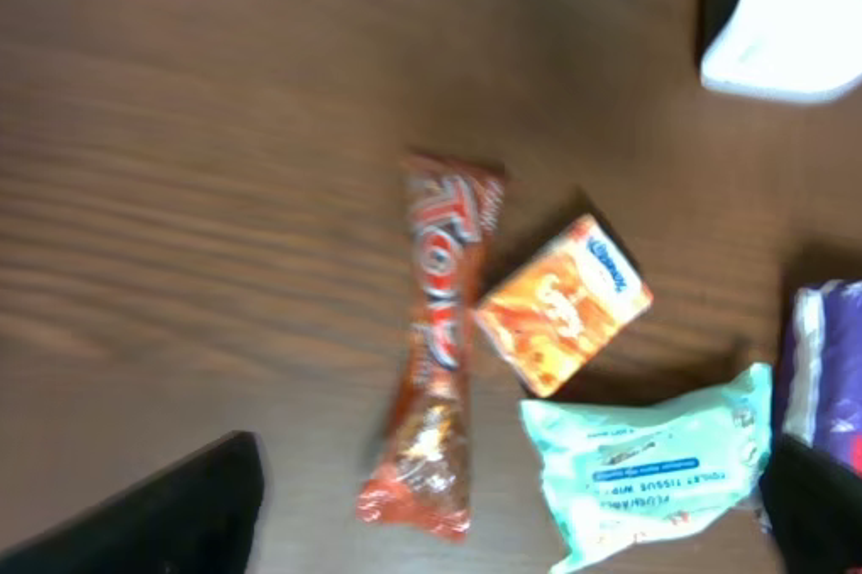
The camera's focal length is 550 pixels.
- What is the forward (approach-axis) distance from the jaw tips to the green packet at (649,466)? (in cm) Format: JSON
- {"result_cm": 11.2}
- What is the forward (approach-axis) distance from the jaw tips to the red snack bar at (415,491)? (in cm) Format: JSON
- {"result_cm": 10.6}
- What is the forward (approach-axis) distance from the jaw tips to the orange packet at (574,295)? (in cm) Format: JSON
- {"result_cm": 15.4}
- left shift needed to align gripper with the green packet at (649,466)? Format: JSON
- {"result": false}
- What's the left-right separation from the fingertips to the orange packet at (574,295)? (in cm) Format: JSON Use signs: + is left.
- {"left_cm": -3.1}
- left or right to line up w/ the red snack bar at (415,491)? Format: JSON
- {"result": "left"}
